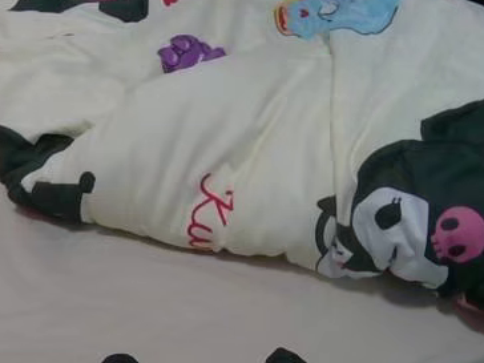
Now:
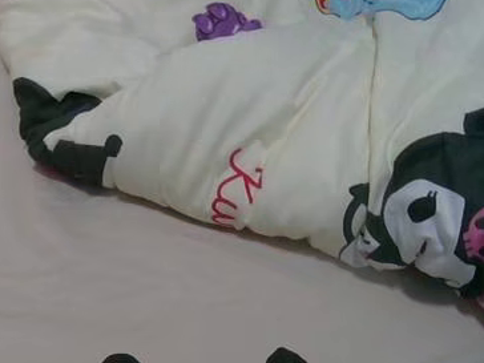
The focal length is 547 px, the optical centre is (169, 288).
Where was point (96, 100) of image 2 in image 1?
[68, 139]
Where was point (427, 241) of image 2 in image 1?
[397, 246]
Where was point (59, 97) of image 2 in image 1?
[33, 140]
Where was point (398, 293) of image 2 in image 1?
[378, 299]
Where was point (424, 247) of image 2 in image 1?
[396, 253]
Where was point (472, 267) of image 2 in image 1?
[445, 268]
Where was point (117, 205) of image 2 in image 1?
[98, 239]
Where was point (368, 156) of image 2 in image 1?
[333, 169]
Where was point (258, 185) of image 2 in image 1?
[230, 207]
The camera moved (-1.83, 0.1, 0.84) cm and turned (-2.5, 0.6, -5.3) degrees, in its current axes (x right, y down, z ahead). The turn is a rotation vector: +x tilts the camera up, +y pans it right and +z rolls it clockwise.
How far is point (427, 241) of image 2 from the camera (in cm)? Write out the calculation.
In image 1: (397, 246)
Lens distortion: small
Without the rotation = (397, 246) rotated by (2.5, -0.6, 5.3) degrees = (395, 243)
Parallax in x = 395 - 427 = -32 px
Pixels from centre = 395 - 169 = 226 px
Depth = (focal length * move right - pixels from centre * move ahead) / parallax = (547 * (-1.83) - 226 * 0.84) / (-32) = (-1001.01 - 189.84) / (-32) = -1190.85 / (-32) = 37.2 cm
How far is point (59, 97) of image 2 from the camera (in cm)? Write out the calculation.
In image 1: (33, 140)
Lens distortion: small
Without the rotation = (33, 140) rotated by (2.5, -0.6, 5.3) degrees = (41, 101)
Parallax in x = 41 - 59 = -18 px
Pixels from centre = 41 - 169 = -128 px
Depth = (focal length * move right - pixels from centre * move ahead) / parallax = (547 * (-1.83) - (-128) * 0.84) / (-18) = (-1001.01 - (-107.52)) / (-18) = -893.49 / (-18) = 49.6 cm
